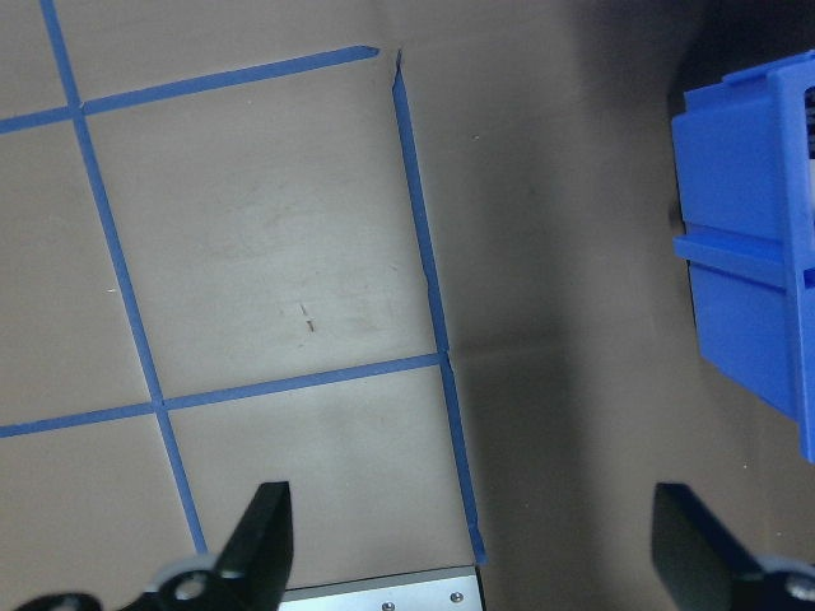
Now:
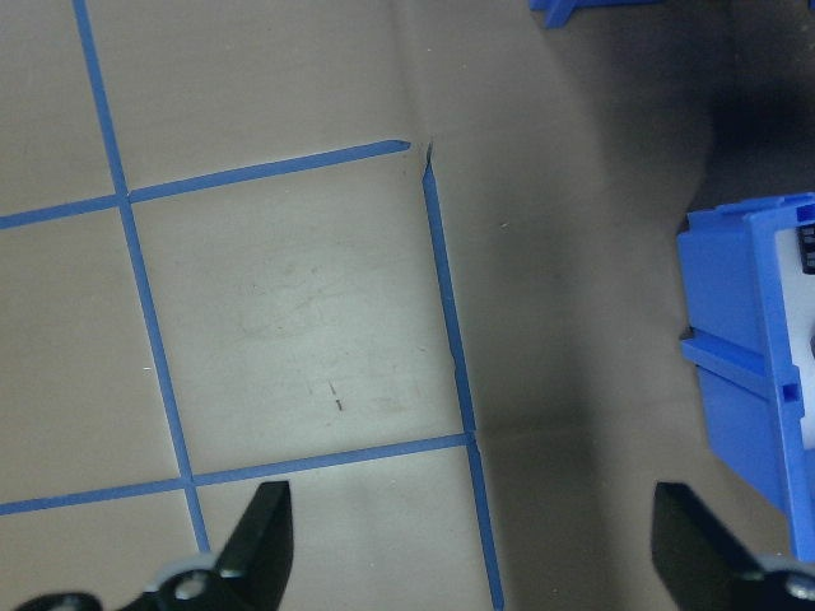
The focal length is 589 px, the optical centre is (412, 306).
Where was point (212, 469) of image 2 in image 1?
[182, 392]
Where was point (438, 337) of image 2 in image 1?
[410, 255]
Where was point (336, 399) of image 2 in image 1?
[308, 319]
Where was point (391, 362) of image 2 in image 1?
[363, 281]
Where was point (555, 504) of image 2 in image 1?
[528, 421]
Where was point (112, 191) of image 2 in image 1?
[64, 102]
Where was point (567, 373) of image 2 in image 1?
[541, 290]
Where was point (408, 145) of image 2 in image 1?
[376, 52]
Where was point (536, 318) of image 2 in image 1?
[510, 234]
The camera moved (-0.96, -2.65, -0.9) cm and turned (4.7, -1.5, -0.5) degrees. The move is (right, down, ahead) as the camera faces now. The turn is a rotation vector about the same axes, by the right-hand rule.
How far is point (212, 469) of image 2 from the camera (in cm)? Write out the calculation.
Match in image 1: (182, 392)
Lens distortion: small
Without the rotation = (182, 392) rotated by (-4.7, 1.5, 0.5) degrees = (195, 439)
Parallax in y = 439 - 469 = -30 px
Pixels from centre = 439 - 306 = 133 px
Depth = (focal length × move down - pixels from centre × move ahead) / parallax = (589 × (-2.65) - 133 × (-0.9)) / (-30) = (-1560.85 - (-119.7)) / (-30) = -1441.15 / (-30) = 48.0 cm
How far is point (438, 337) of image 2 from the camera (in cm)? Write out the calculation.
Match in image 1: (410, 255)
Lens distortion: small
Without the rotation = (410, 255) rotated by (-4.7, 1.5, 0.5) degrees = (426, 303)
Parallax in y = 303 - 337 = -34 px
Pixels from centre = 303 - 306 = -3 px
Depth = (focal length × move down - pixels from centre × move ahead) / parallax = (589 × (-2.65) - (-3) × (-0.9)) / (-34) = (-1560.85 - 2.7) / (-34) = -1563.55 / (-34) = 46.0 cm
